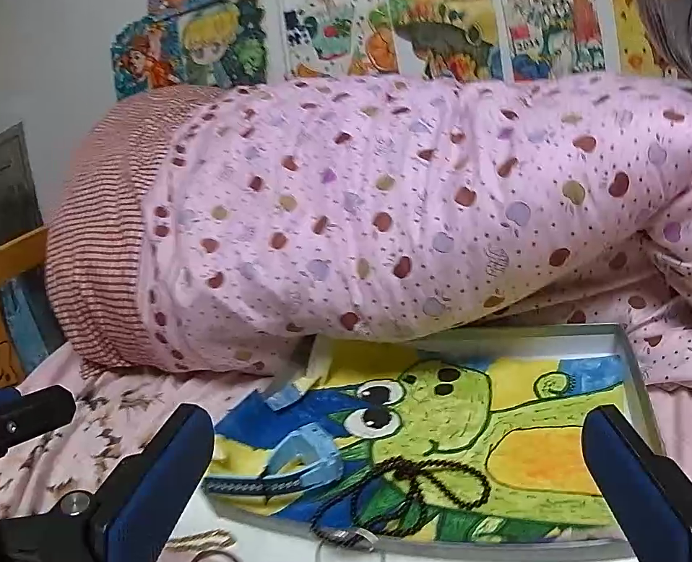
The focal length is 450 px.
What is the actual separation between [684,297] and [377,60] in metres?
0.902

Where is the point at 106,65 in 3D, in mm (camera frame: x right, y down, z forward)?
(-736, -635, 1080)

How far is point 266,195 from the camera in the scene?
462mm

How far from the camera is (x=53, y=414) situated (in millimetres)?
147

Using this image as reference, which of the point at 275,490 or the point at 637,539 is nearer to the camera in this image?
the point at 637,539

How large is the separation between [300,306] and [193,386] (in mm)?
204

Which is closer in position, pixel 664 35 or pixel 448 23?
pixel 664 35

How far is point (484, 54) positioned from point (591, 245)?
825 mm

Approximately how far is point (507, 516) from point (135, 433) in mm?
401

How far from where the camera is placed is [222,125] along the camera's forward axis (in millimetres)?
538

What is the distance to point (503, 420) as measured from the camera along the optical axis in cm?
35.8

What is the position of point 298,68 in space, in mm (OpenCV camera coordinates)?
(-130, -532, 1025)

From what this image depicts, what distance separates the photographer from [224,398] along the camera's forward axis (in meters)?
0.494

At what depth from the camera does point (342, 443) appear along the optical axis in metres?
0.388

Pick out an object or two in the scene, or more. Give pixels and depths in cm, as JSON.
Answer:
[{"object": "beads", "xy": [401, 468], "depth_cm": 34.1}, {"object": "tray", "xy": [638, 396], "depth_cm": 30.0}, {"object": "watch", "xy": [305, 454], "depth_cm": 33.3}]

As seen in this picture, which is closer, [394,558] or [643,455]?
[643,455]

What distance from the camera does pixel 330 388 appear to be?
46.9 cm

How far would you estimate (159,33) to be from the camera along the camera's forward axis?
1026 mm
